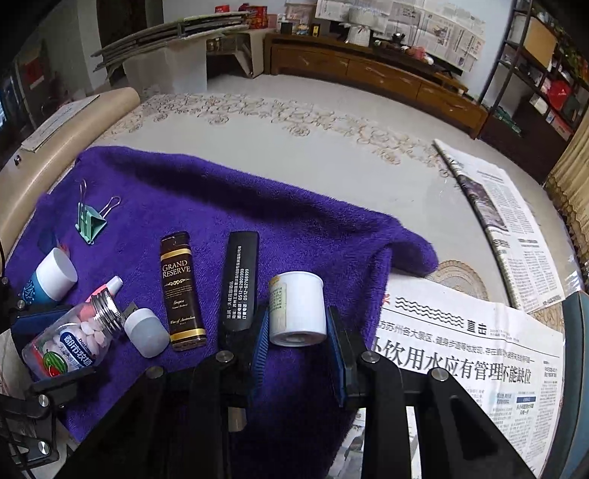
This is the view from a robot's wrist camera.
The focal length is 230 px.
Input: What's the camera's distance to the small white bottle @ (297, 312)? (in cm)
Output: 10.2
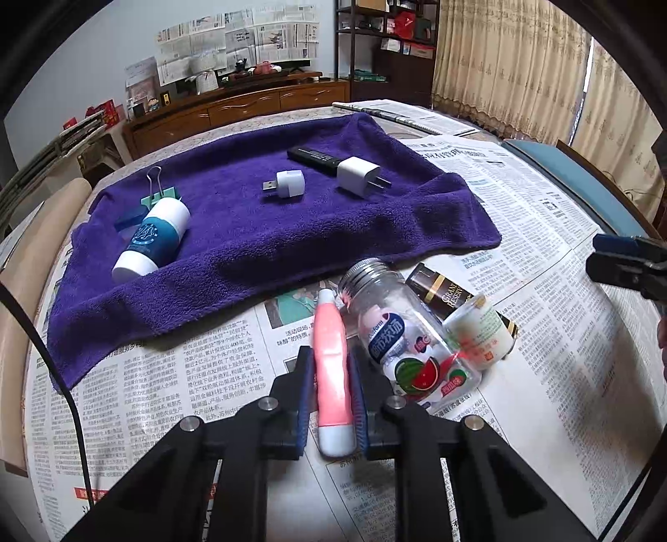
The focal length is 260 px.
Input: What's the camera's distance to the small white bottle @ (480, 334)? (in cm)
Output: 10.5
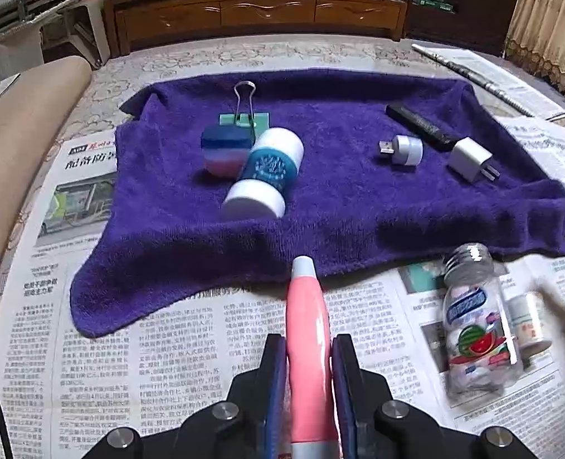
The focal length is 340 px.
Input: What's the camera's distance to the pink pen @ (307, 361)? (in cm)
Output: 10.9
